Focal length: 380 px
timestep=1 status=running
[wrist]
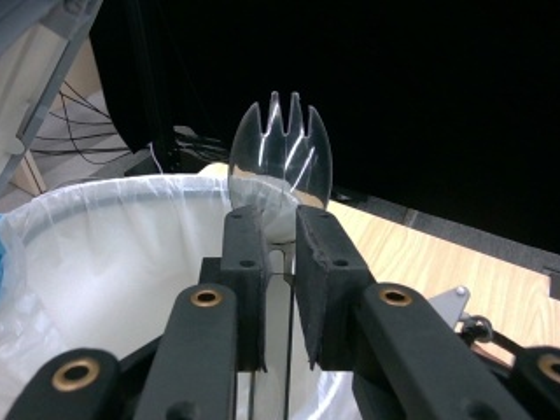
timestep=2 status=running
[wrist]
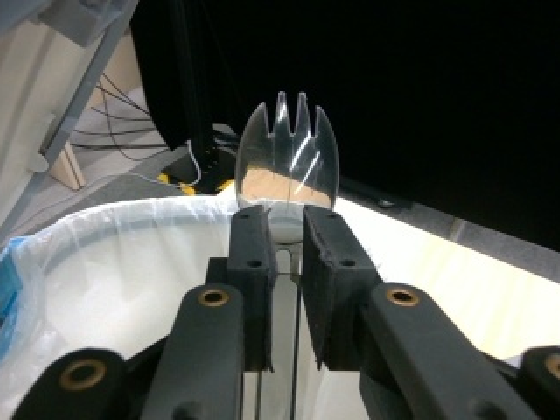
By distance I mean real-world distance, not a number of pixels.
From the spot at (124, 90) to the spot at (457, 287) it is 167.6 centimeters.
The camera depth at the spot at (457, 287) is 48.6 centimeters.
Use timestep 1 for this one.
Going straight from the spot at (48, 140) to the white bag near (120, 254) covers 202.1 centimeters.
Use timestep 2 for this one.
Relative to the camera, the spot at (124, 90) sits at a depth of 171.1 centimeters.
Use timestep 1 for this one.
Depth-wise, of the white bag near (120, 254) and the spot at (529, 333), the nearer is the white bag near (120, 254).
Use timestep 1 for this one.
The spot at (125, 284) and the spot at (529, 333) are 45.5 centimeters apart.
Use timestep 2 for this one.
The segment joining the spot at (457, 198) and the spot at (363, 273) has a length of 130.0 centimeters.
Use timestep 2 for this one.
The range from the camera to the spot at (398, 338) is 6.2 centimeters.
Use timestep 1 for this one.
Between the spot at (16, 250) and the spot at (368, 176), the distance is 125.7 centimeters.
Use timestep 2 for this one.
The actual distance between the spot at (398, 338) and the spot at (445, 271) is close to 48.6 centimeters.
